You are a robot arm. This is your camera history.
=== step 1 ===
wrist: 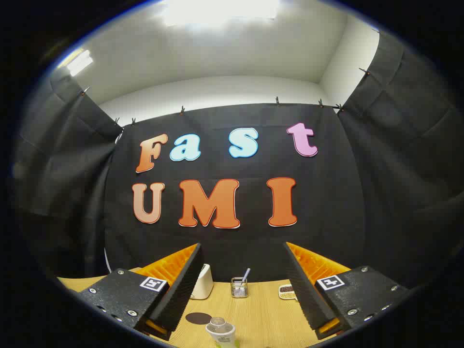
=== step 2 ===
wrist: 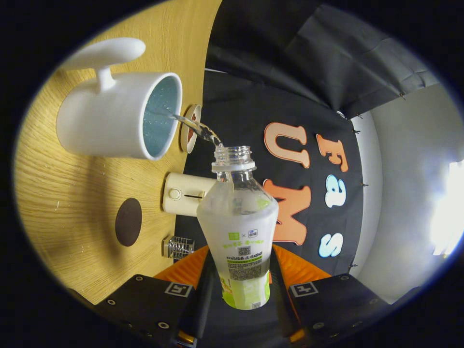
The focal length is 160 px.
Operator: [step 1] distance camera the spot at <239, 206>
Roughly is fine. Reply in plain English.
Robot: Somewhere near 0.78 meters.
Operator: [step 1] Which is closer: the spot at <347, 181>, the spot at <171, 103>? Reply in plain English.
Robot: The nearer one is the spot at <347, 181>.
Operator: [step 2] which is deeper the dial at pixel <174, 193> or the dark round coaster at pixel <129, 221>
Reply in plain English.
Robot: the dial
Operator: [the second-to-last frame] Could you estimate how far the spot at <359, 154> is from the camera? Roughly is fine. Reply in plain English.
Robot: It's about 0.73 meters away.
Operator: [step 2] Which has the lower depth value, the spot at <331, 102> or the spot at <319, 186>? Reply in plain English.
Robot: The spot at <319, 186> is closer to the camera.
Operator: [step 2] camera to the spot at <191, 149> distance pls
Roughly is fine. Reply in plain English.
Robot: The camera is 0.53 meters from the spot at <191, 149>.
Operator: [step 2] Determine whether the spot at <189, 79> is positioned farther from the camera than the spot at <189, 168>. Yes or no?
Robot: no
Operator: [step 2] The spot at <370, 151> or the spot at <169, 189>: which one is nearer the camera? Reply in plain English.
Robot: Looks like the spot at <169, 189>.
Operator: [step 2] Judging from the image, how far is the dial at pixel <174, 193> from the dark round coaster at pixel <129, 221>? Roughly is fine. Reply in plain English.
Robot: Estimated: 0.16 meters.
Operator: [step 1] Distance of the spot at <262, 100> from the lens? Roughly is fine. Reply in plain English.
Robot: It's 1.52 meters away.
